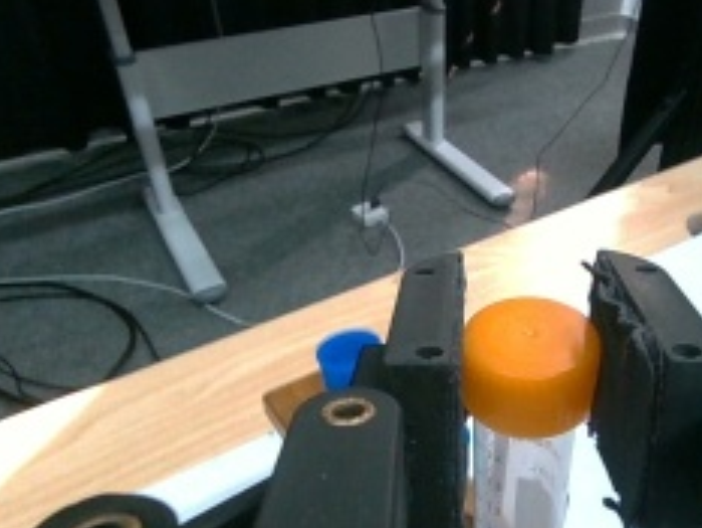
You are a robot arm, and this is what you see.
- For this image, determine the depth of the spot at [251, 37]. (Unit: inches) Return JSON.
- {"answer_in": 62.4}
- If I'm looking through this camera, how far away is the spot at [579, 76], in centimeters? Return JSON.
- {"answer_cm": 232.4}
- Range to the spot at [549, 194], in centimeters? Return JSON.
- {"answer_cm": 167.5}
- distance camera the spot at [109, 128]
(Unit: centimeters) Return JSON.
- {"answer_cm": 205.6}
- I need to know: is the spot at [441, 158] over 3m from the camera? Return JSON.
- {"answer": false}
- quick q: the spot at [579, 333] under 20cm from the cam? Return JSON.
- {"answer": true}
